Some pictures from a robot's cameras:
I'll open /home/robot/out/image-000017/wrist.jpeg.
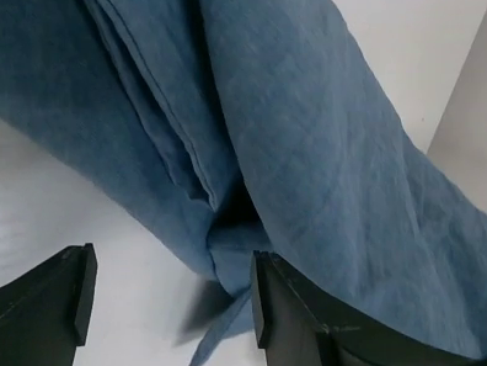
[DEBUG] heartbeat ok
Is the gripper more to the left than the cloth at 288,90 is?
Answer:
yes
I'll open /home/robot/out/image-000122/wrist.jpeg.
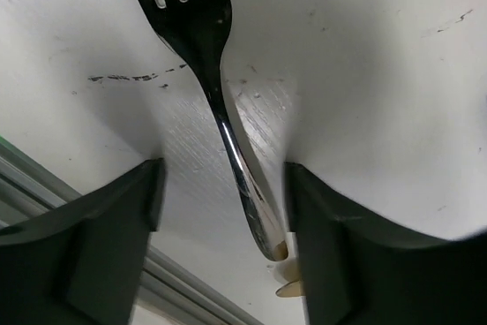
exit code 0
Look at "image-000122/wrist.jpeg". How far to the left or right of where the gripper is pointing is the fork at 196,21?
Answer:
left by 0.6 cm
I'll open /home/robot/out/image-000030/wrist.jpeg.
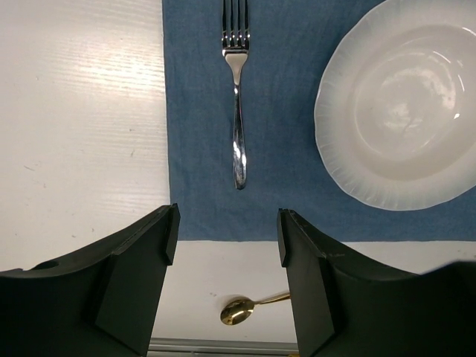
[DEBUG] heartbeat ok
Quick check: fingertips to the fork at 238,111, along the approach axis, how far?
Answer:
16.4 cm
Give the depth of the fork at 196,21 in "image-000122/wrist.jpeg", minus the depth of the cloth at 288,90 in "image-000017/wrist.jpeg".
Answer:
-4.5 cm
